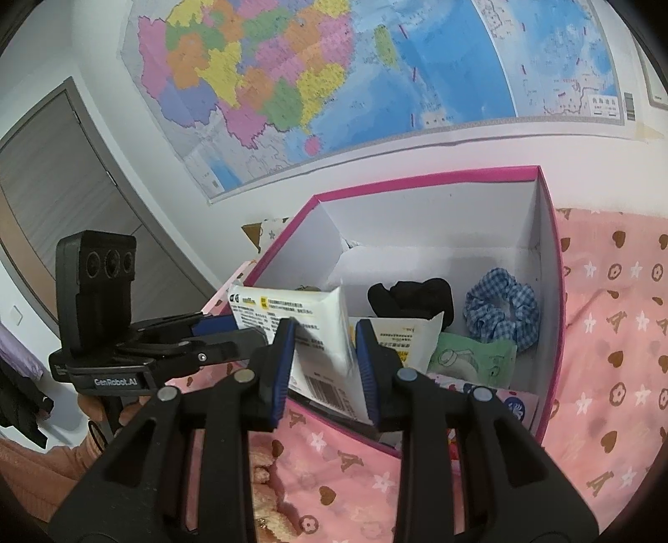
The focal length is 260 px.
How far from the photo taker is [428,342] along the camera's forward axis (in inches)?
6.66

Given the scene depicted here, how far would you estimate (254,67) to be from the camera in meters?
0.284

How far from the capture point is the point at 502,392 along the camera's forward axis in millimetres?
101

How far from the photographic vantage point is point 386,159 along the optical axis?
0.300m

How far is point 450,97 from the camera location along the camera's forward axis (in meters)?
0.193

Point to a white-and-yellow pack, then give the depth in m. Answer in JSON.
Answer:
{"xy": [401, 334], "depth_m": 0.189}

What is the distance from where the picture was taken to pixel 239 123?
0.397 m

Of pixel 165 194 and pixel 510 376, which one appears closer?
pixel 510 376

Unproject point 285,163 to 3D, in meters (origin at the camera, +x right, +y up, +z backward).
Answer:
(-0.065, 0.167, -0.411)

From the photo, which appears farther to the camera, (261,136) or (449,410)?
(261,136)

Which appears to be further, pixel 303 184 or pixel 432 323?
pixel 303 184

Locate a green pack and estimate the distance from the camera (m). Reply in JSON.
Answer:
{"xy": [472, 359], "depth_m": 0.147}

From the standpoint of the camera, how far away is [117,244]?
0.152 metres

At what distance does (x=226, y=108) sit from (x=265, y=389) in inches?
18.46

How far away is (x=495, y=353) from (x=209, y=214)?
0.864 meters

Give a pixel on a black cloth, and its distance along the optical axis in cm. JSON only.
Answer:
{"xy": [413, 297], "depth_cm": 22.8}

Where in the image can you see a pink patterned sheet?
(606, 334)

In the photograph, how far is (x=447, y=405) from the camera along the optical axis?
0.065 m

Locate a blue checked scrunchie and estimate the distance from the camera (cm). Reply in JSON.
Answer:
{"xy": [501, 309], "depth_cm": 19.3}

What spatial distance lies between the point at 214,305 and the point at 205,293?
3.595 feet

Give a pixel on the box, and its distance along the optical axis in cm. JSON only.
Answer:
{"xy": [418, 180], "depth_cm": 24.9}

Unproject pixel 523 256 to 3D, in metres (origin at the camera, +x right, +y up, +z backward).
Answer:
(0.220, 0.007, -0.222)

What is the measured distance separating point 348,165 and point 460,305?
235mm
